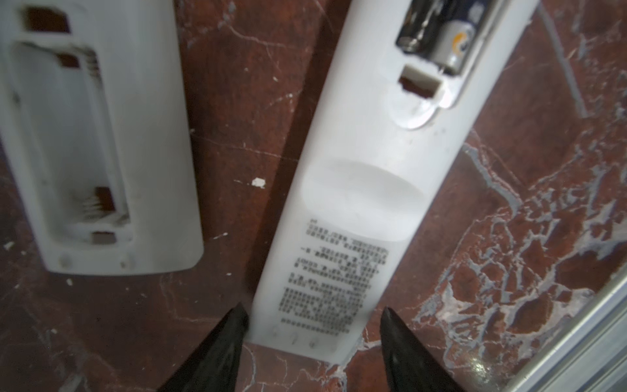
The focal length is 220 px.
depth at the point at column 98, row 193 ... 7.5 centimeters
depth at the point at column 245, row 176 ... 8.8 centimeters
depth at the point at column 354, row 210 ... 7.3 centimeters
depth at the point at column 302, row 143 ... 8.5 centimeters
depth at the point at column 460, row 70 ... 6.1 centimeters
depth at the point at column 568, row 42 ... 7.8 centimeters
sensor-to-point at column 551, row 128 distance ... 8.7 centimeters
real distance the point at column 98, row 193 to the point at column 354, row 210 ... 8.7 centimeters
